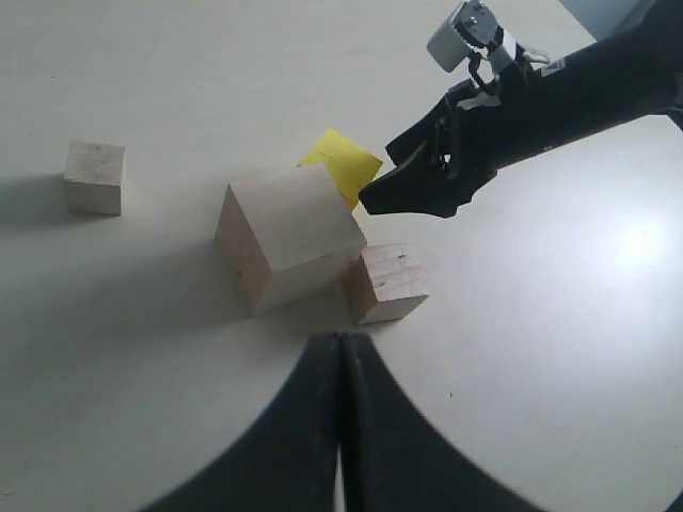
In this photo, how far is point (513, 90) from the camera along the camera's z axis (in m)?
0.34

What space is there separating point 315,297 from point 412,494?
381 mm

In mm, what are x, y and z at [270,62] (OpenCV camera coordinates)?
(-76, -187, 579)

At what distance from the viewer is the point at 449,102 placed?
0.38 meters

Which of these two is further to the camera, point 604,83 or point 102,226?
point 102,226

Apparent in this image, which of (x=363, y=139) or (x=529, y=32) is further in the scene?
(x=529, y=32)

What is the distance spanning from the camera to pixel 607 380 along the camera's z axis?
496 millimetres

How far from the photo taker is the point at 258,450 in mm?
71

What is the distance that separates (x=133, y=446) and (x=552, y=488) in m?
0.32

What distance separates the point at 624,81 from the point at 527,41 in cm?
53.8

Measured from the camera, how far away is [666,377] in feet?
1.71

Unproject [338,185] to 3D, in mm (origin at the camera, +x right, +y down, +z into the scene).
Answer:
(-1, -39, 436)

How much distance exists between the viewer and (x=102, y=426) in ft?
1.12

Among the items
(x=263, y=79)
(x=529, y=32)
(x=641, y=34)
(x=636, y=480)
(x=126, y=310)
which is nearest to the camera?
(x=641, y=34)

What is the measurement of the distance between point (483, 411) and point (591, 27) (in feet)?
3.83

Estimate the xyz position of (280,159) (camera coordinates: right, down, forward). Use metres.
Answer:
(-0.058, -0.071, 0.509)

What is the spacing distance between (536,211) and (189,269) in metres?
0.39

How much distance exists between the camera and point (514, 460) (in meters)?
0.42

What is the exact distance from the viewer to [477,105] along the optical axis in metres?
0.35

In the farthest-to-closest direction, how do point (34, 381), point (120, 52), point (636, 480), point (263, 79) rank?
point (263, 79) > point (120, 52) > point (636, 480) > point (34, 381)

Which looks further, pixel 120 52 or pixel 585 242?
pixel 585 242

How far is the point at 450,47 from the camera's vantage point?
34.2cm
